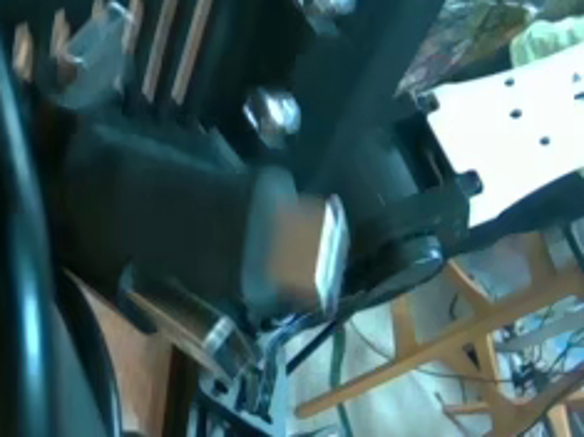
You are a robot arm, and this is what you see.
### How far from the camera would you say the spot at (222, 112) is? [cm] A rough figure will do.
Depth: 12 centimeters.

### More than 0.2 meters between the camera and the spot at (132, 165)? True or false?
false

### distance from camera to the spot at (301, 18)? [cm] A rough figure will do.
The spot at (301, 18) sits about 11 centimeters away.

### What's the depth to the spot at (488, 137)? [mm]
The depth is 415 millimeters.

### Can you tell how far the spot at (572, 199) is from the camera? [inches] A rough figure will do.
It's about 19 inches away.

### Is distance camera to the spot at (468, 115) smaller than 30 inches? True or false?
true

